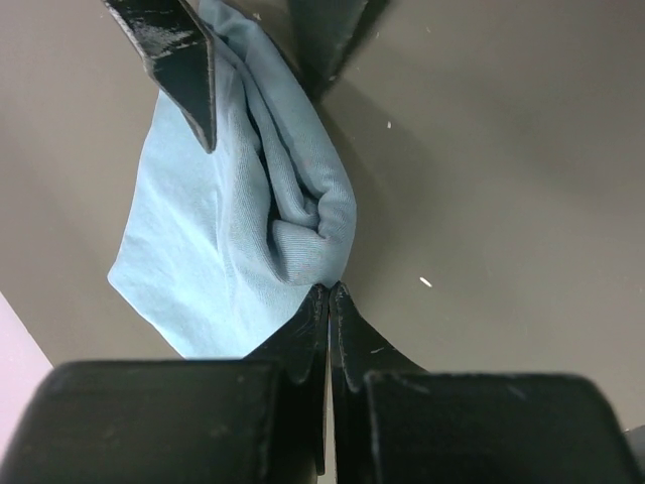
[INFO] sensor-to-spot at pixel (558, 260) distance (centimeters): 19
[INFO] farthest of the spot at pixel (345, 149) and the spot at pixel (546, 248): spot at pixel (345, 149)
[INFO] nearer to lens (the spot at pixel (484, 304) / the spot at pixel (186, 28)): spot at pixel (186, 28)
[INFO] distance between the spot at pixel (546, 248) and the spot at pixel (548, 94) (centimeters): 7
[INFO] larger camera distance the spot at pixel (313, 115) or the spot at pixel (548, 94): spot at pixel (313, 115)
